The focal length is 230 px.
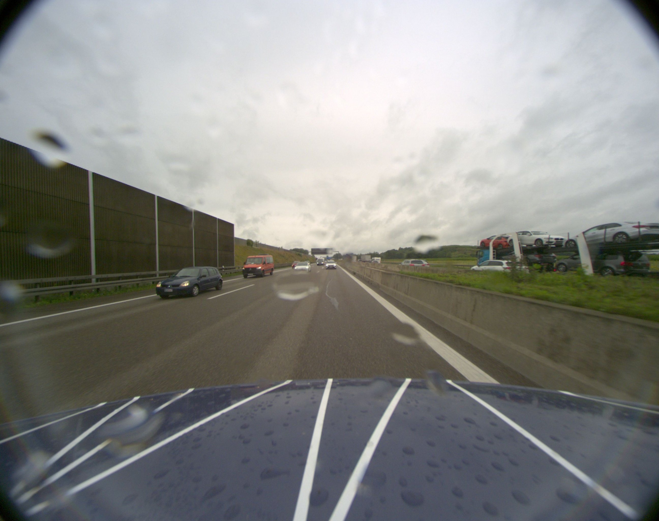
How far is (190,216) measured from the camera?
23030mm

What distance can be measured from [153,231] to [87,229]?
16.2 ft

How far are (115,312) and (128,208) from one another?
36.2 feet

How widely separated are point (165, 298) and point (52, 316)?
11.2ft

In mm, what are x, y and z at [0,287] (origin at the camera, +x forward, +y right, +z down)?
(9049, -12917, 957)

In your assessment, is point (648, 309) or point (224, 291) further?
point (224, 291)

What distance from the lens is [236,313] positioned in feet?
25.2

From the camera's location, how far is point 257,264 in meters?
23.7

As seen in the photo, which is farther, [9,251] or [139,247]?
[139,247]

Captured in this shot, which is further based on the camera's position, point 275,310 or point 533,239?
point 533,239

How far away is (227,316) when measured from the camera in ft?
23.9

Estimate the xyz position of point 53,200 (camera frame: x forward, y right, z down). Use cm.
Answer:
(1173, -1408, -316)

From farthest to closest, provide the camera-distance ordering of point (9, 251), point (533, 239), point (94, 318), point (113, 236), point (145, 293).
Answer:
point (533, 239) > point (113, 236) > point (145, 293) > point (9, 251) > point (94, 318)

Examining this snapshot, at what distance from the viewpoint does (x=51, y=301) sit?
10530 mm

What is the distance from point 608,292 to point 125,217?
2261 cm

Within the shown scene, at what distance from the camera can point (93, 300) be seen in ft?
39.4

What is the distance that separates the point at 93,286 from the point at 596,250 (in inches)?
1136

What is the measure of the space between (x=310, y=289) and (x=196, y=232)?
17.4 meters

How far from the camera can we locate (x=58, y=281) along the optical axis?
36.0 feet

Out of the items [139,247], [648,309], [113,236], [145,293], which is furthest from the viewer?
[139,247]

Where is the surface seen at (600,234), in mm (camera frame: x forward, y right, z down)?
(14167, 16491, -1769)

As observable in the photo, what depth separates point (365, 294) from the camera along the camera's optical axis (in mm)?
10763

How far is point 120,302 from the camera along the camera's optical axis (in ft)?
35.4
